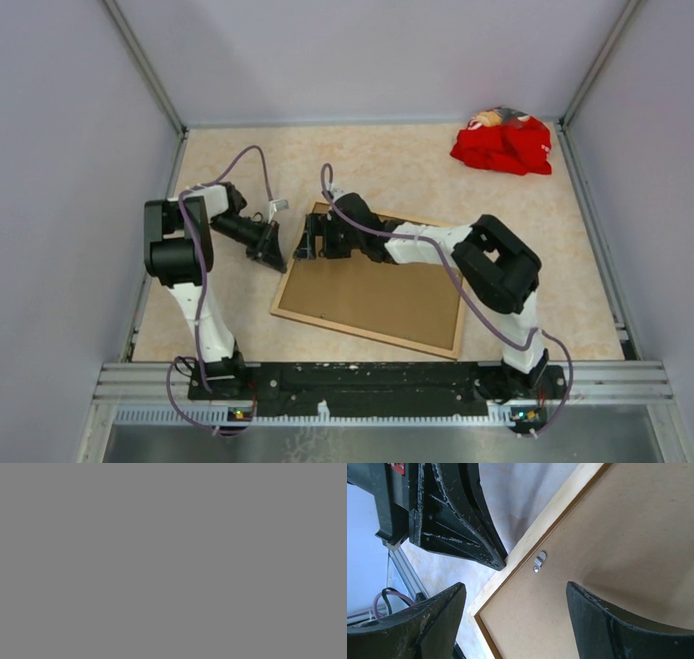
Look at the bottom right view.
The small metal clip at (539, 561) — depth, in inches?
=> 7.0 in
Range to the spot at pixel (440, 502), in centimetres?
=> 14.8 cm
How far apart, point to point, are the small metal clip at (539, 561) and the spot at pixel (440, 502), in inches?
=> 3.7 in
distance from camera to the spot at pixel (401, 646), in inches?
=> 2.7 in
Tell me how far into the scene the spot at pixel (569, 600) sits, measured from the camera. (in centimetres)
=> 14.2 cm
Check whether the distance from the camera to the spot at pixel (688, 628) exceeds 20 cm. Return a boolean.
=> false
